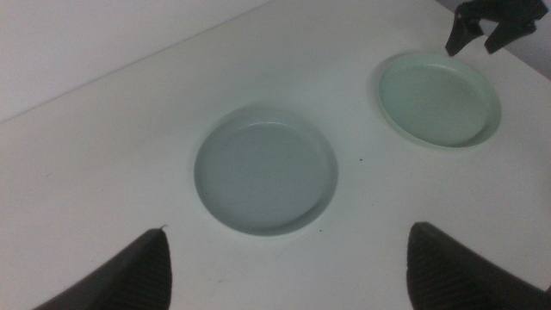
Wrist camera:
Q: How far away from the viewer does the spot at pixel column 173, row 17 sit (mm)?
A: Around 614 millimetres
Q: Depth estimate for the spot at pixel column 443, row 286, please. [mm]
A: Around 96 millimetres
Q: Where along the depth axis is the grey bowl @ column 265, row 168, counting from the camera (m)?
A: Around 0.525 metres
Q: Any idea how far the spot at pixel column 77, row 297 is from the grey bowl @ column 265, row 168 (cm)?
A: Around 44.7 centimetres
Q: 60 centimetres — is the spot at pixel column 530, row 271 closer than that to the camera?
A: Yep
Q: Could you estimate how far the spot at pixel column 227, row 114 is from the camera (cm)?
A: Around 58.0 centimetres
